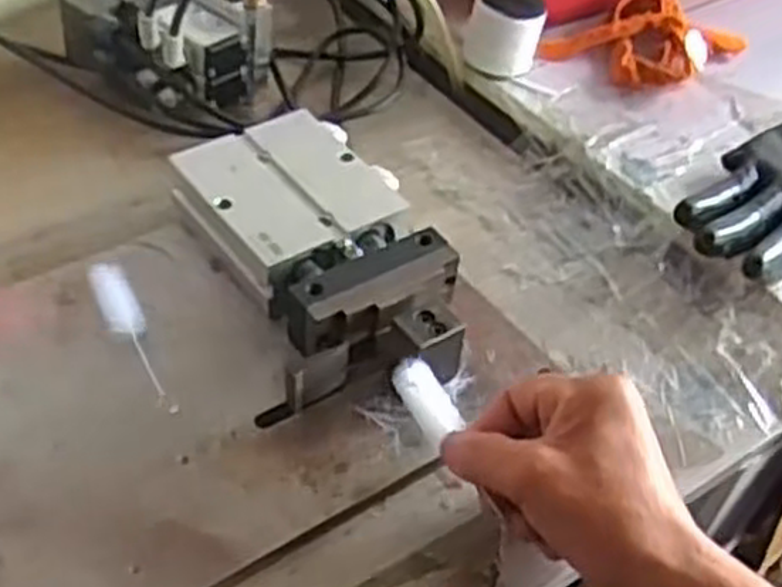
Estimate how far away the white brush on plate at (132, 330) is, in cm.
52.4
